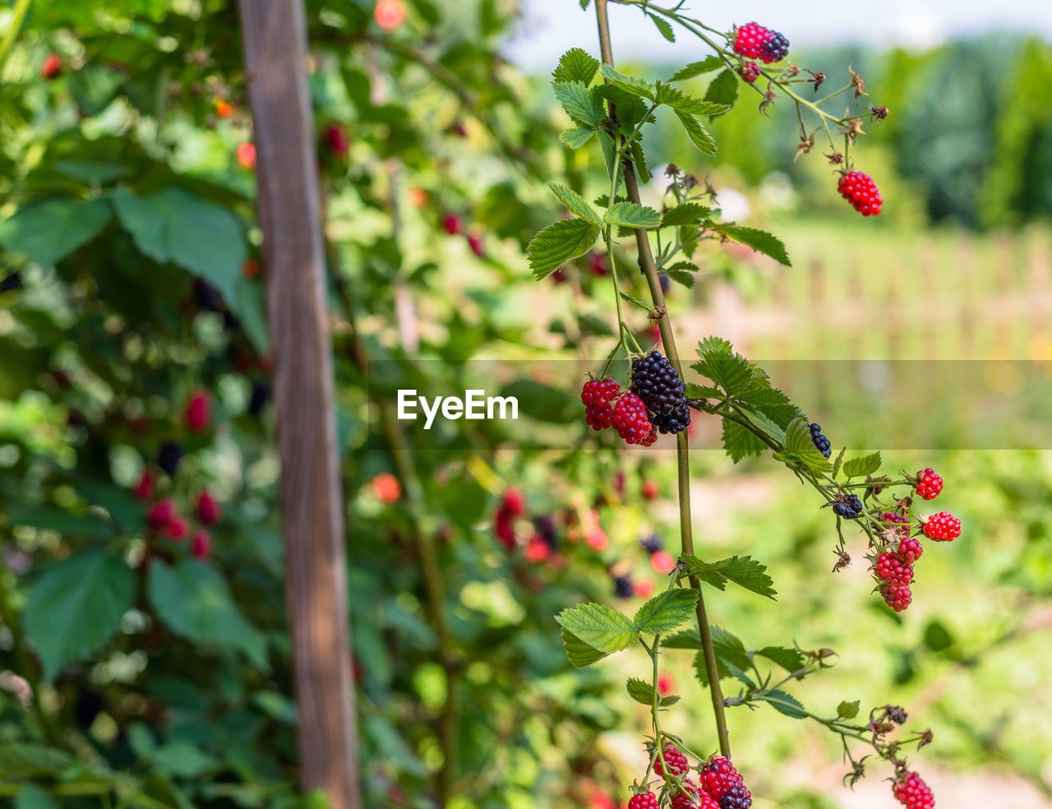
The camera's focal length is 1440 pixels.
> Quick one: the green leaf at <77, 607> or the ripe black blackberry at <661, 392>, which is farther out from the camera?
green leaf
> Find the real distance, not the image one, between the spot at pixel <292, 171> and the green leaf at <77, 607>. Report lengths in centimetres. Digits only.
26.3
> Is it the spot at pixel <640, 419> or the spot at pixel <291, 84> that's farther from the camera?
spot at pixel <291, 84>
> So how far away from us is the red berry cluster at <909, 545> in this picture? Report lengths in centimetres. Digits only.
45.8
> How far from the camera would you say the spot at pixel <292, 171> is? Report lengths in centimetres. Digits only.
75.9
